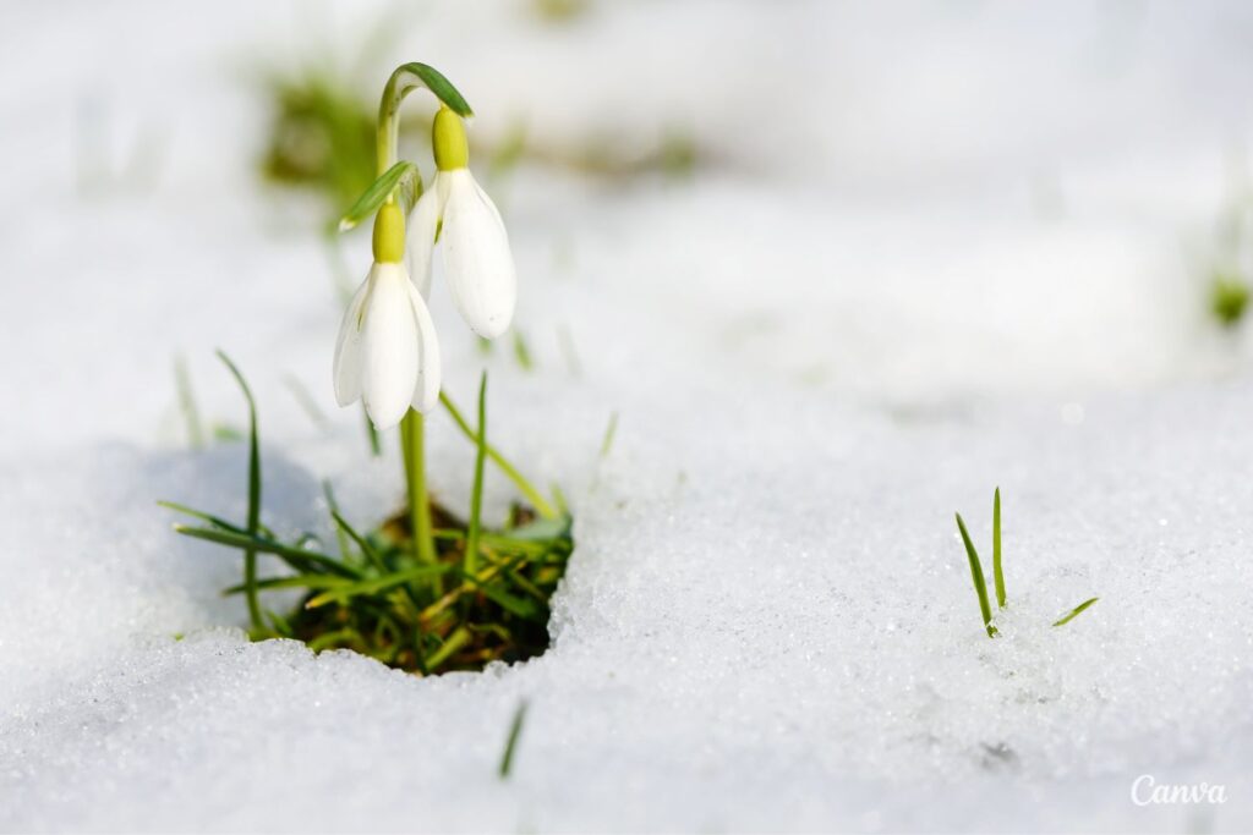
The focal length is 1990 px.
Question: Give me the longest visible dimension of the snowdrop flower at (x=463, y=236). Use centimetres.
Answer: Roughly 2.8 cm.

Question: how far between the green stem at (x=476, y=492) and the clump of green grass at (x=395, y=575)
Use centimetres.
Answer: ~1.6 cm

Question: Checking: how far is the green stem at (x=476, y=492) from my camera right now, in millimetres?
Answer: 274 mm or so.

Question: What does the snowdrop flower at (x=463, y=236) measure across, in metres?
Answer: Roughly 0.012 m.

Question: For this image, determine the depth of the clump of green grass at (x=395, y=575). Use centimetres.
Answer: Approximately 26.8 cm.

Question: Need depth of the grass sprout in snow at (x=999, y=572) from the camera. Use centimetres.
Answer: It's about 25.3 cm away.

